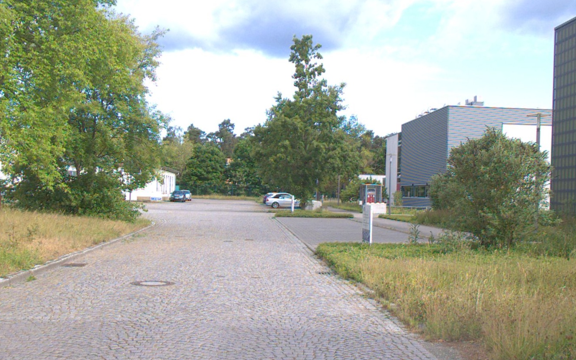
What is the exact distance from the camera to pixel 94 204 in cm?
2681

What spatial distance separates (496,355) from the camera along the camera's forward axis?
6810 millimetres

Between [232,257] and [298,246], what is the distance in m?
4.93

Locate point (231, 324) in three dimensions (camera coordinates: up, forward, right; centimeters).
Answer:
(-163, 820, -66)

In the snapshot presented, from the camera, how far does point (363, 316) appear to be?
926 cm

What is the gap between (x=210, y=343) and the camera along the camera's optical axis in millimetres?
7136

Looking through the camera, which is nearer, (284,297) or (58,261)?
(284,297)

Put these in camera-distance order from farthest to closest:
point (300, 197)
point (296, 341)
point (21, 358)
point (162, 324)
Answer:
point (300, 197) > point (162, 324) > point (296, 341) > point (21, 358)

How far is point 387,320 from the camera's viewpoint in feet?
29.7

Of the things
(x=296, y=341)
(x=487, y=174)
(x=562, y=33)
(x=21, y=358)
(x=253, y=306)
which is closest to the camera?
(x=21, y=358)

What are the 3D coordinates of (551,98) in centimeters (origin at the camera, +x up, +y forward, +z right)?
(426, 3874, 1439)

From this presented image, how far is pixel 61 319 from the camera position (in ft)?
28.3

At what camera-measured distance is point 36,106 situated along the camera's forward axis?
62.4 feet

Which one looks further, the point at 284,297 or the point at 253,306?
the point at 284,297

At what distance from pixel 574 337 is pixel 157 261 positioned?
11.4 metres

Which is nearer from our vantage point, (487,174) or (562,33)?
(487,174)

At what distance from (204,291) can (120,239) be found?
11.6m

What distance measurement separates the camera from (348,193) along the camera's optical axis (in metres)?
70.4

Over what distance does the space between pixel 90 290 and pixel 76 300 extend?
3.89 ft

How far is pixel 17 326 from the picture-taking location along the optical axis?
26.8 ft

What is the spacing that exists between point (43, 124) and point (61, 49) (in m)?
2.02

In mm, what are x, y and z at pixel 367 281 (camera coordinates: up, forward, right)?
(-1776, 12804, 1444)

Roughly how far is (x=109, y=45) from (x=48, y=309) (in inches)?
477
